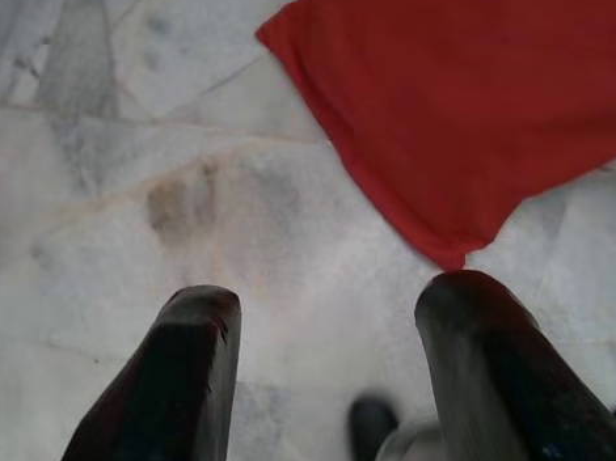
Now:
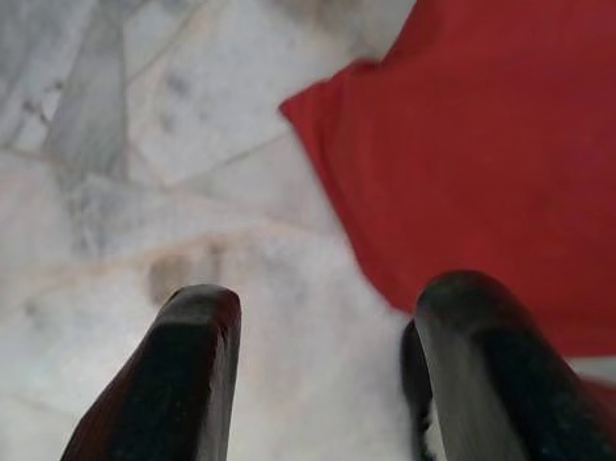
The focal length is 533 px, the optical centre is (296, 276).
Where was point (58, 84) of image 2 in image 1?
[45, 40]
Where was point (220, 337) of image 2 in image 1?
on the gripper
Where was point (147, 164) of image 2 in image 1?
[136, 101]
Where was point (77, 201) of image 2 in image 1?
[73, 143]
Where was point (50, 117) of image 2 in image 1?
[40, 70]
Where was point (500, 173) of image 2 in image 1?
[458, 0]
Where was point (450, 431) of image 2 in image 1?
on the gripper
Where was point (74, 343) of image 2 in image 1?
[79, 279]
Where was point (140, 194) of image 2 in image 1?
[132, 129]
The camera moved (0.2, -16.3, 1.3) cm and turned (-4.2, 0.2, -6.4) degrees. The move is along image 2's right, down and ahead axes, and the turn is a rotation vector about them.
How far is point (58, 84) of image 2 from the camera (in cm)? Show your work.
Match in image 1: (45, 40)
Lens distortion: small
Without the rotation = (45, 40) rotated by (4.2, -0.2, 6.4) degrees = (64, -37)
Disparity in y = -37 − 84 = -121 px
Pixels from centre = -37 − 276 = -313 px
Depth = (focal length × move down − pixels from centre × move ahead) ÷ disparity = (533 × (-16.3) − (-313) × 1.3) ÷ (-121) = (-8687.9 − (-406.9)) ÷ (-121) = -8281 ÷ (-121) = 68.4 cm
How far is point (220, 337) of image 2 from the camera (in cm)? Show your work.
Match in image 1: it moves with the camera, so can't triangulate
Estimated depth ≈ 7.8 cm
